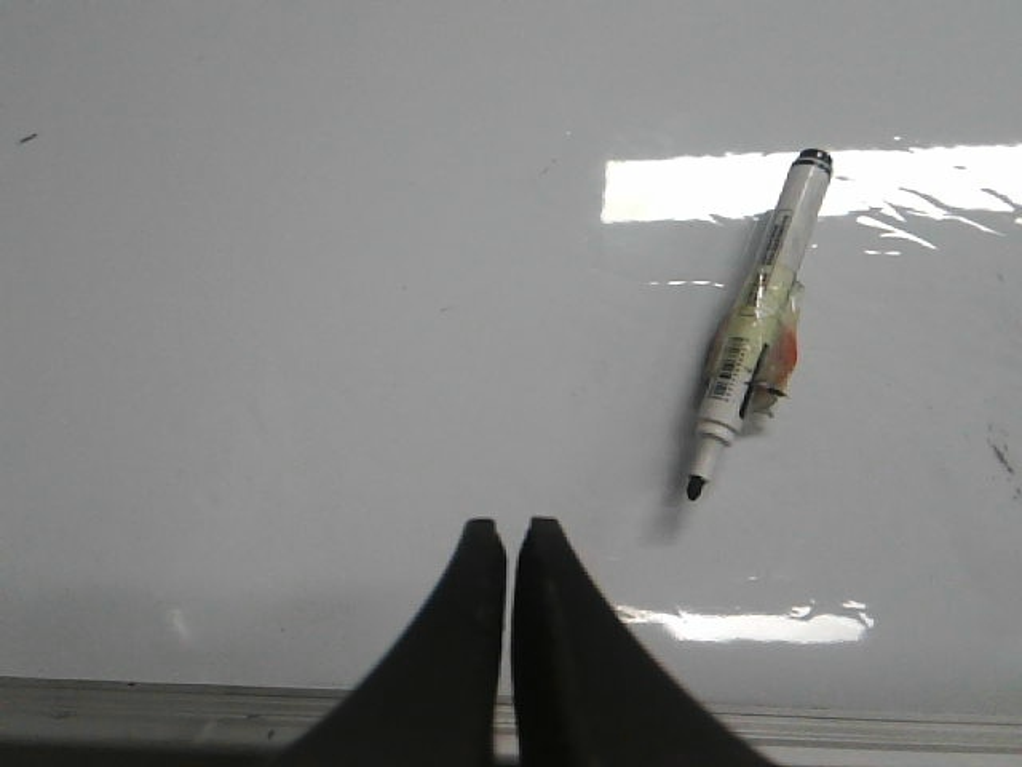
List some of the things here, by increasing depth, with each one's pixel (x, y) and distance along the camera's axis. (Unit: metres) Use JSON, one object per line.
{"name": "white marker pen", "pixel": [752, 350], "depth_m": 0.266}
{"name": "small clear plastic packet", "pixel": [764, 325], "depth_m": 0.270}

